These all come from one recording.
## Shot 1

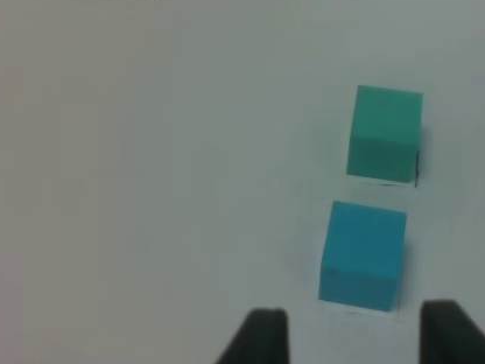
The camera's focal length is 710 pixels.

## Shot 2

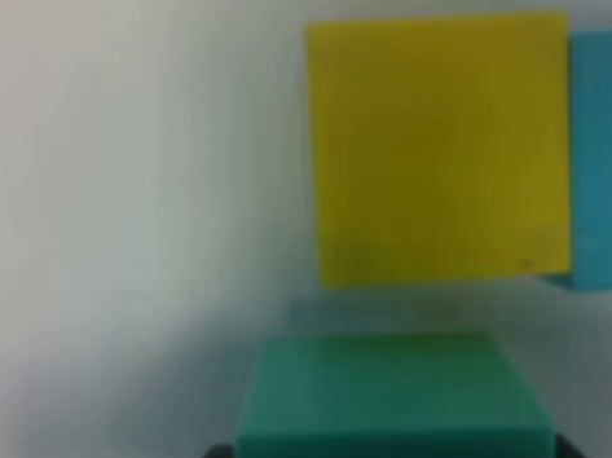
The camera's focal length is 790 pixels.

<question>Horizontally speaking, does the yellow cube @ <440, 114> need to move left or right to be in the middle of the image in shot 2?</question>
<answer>left</answer>
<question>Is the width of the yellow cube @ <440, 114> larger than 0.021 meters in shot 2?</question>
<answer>yes</answer>
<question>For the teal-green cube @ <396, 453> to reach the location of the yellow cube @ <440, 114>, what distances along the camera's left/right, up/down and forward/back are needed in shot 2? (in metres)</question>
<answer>right: 0.007 meters, up: 0.050 meters, forward: 0.005 meters</answer>
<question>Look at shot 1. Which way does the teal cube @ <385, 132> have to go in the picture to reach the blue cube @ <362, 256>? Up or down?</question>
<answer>down</answer>
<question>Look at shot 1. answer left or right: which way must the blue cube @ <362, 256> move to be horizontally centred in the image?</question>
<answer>left</answer>
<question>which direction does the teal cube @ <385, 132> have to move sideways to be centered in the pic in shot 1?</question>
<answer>left</answer>
